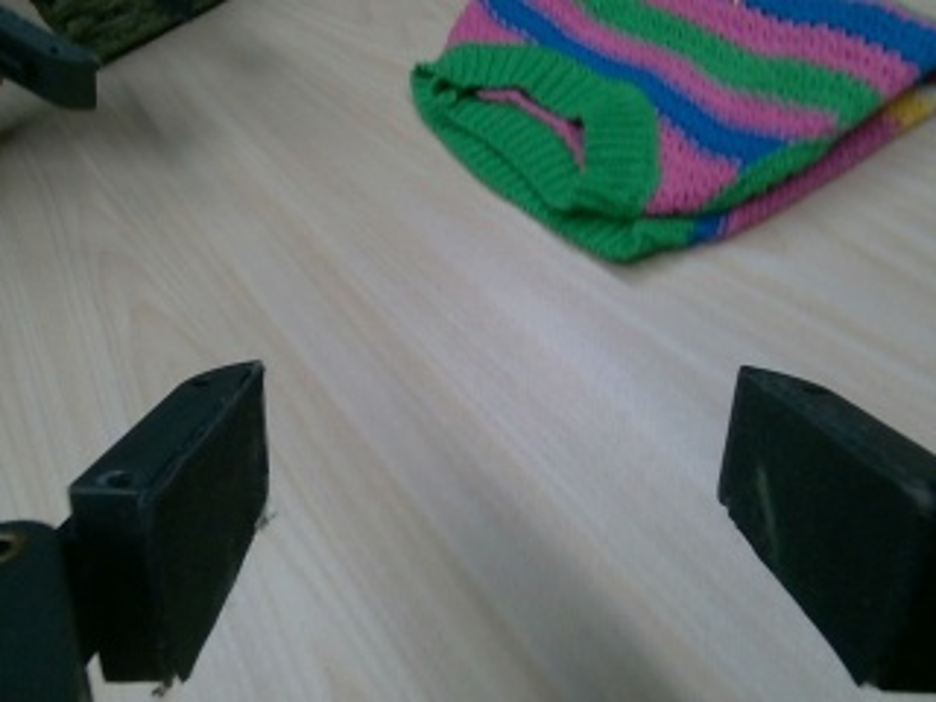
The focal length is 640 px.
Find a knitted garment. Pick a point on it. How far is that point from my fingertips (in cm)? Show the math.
Where the fingertips would meet: pixel (482, 387), depth ≈ 11.2 cm
Knitted garment: pixel (650, 118), depth ≈ 20.8 cm
Forward = object depth − fingertip depth = 20.8 − 11.2 = 9.6 cm
Right of the fingertips ≈ 6.3 cm
Down from the fingertips ≈ -8.3 cm
Straight-line distance = √(forward² + right² + down²) = √(9.6² + 6.3² + (-8.3)²) = 14.2 cm
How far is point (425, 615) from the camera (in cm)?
15.0
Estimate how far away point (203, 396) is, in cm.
8.4
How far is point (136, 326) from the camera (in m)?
0.231
